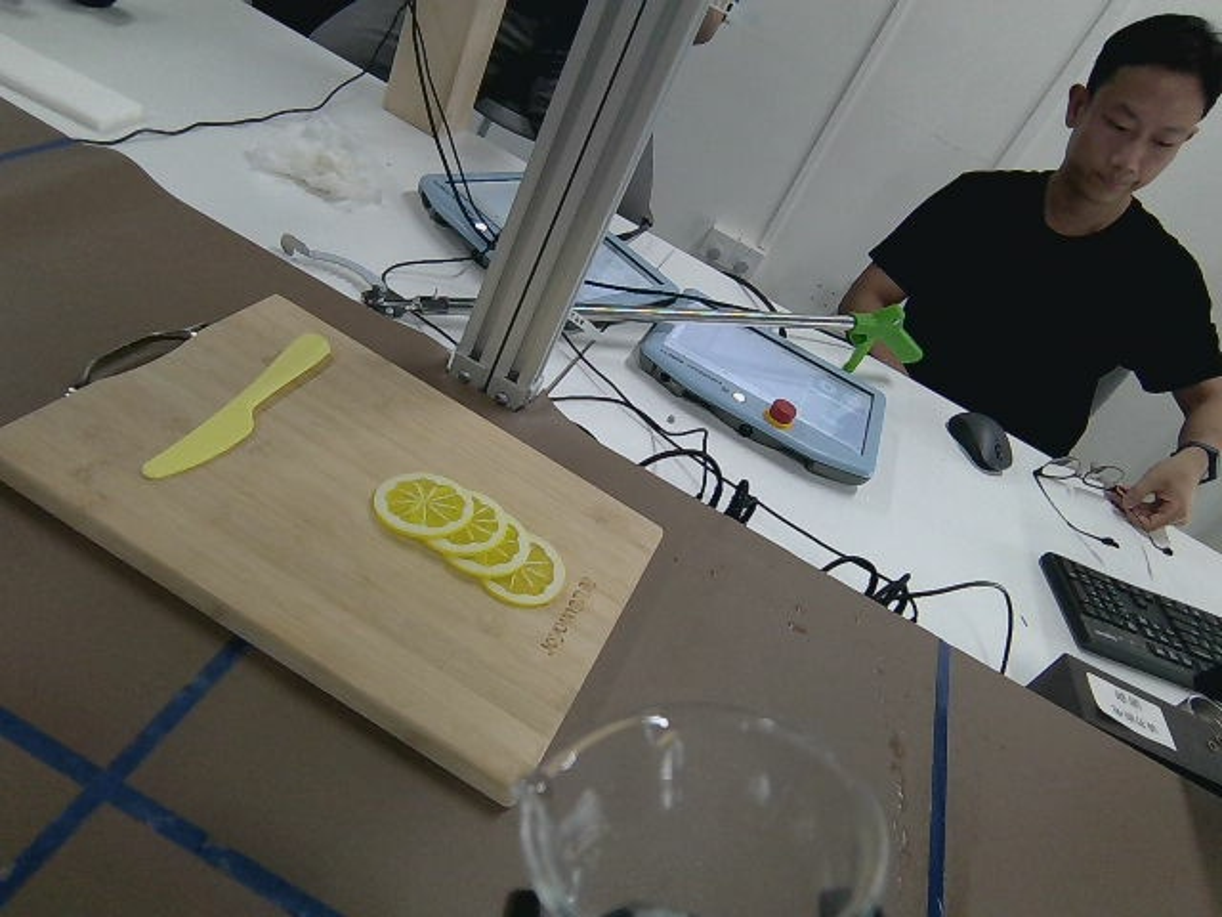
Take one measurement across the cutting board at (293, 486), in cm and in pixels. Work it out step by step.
True span ≈ 32.4 cm
Edges: (116, 376), (588, 670)
Span in the image = √((588 - 116)² + (670 - 376)²) = 556 px
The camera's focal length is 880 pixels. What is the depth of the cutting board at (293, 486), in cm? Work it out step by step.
Depth = focal length · true span / span in the image = 880 · 32.4 / 556 = 51.3 cm
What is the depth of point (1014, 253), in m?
1.48
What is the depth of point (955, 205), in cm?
154.8
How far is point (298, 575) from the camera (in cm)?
46.8
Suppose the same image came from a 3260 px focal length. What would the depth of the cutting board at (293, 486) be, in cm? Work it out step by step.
Depth = focal length · true span / span in the image = 3260 · 32.4 / 556 = 190.0 cm
